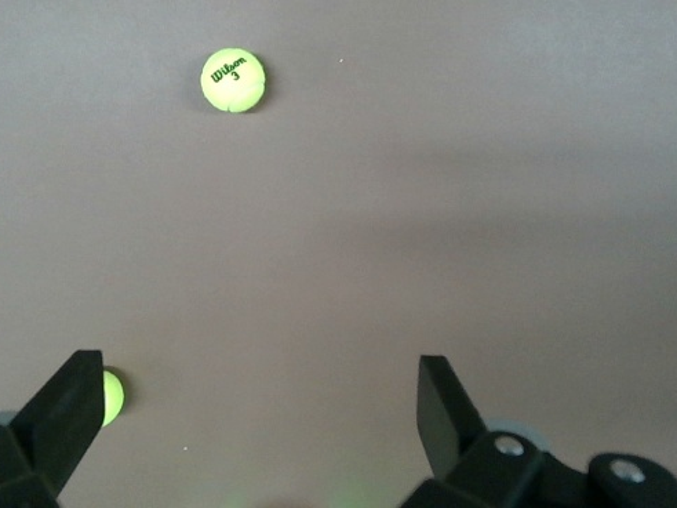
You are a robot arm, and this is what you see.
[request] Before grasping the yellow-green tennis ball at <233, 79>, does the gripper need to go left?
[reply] Yes
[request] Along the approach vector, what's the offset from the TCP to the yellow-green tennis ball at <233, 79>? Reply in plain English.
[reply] To be level with the yellow-green tennis ball at <233, 79>, the gripper must still advance 15.9 in.
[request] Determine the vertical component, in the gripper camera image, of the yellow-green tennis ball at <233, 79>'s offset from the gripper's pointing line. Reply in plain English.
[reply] To line the gripper up with the yellow-green tennis ball at <233, 79> in its own frame, it must move 5.3 in up.
